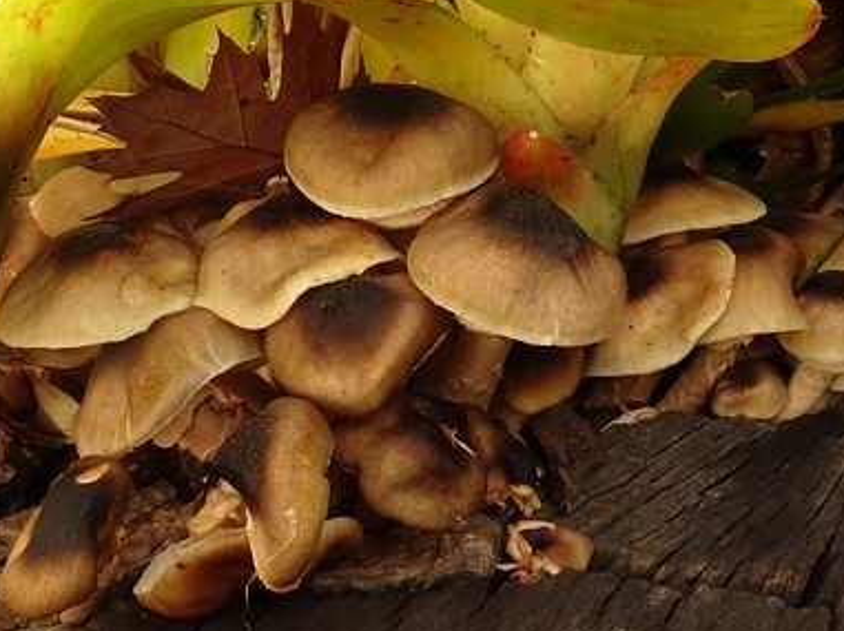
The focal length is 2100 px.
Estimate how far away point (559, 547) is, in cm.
59.6
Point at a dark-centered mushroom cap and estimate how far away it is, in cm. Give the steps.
Location: (519, 269)
Opposite edges: (419, 233), (621, 306)
Size in pixels = sqrt((621 - 419)^2 + (306 - 233)^2) = 215 px
True size: about 6.0 cm
Distance = focal length * true size / size in pixels = 2100 * 6.0 / 215 = 58.6 cm
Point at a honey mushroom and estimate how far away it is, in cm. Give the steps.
Location: (388, 153)
Opposite edges: (284, 156), (497, 149)
Size in pixels = sqrt((497 - 284)^2 + (156 - 149)^2) = 213 px
True size: about 6.1 cm
Distance = focal length * true size / size in pixels = 2100 * 6.1 / 213 = 60.1 cm
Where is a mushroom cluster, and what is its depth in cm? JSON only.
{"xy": [388, 344], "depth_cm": 58.5}
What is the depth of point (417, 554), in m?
0.607
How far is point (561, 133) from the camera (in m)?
0.645
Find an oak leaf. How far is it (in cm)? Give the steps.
Location: (198, 136)
Opposite edges: (96, 169), (291, 105)
Size in pixels = sqrt((291 - 96)^2 + (169 - 105)^2) = 205 px
True size: about 6.4 cm
Distance = focal length * true size / size in pixels = 2100 * 6.4 / 205 = 65.6 cm
